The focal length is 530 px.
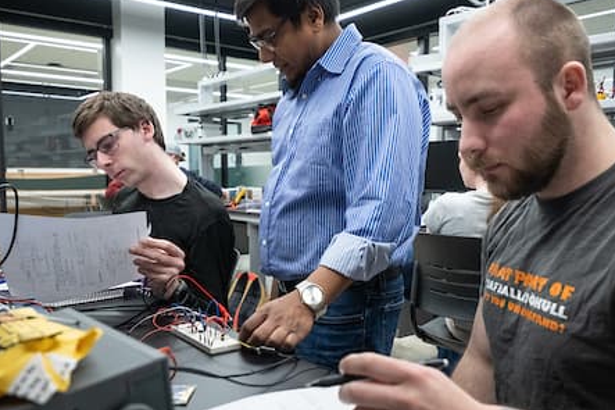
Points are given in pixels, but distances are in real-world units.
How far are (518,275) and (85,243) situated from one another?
0.92m

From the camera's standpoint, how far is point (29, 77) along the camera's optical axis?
5.39m

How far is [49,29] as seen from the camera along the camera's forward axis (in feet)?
17.8

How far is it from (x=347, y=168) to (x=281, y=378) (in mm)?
483

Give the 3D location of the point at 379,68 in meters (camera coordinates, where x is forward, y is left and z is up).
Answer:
(1.13, -0.15, 0.29)

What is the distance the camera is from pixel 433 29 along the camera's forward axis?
224 inches

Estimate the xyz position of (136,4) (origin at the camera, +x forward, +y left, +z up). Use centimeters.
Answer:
(550, 173, 203)

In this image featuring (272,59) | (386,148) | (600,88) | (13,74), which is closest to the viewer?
(386,148)

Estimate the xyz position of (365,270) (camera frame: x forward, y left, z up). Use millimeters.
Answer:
(987, -111, -124)

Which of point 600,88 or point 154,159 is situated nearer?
point 154,159

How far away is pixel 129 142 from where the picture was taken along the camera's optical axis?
5.33 ft

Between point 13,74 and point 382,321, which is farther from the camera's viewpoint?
point 13,74

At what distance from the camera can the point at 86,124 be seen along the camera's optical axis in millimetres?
1640

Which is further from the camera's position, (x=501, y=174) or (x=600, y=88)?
(x=600, y=88)

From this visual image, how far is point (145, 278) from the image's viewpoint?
1366 mm

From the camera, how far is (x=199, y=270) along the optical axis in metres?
1.51

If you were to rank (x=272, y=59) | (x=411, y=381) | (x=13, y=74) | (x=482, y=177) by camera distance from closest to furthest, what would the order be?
(x=411, y=381) < (x=482, y=177) < (x=272, y=59) < (x=13, y=74)

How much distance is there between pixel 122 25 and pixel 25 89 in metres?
1.14

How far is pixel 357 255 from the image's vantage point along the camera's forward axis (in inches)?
38.3

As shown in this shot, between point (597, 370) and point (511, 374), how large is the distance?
13cm

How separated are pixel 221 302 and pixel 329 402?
0.87m

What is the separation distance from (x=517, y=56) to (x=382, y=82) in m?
0.41

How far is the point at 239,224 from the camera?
4.47m
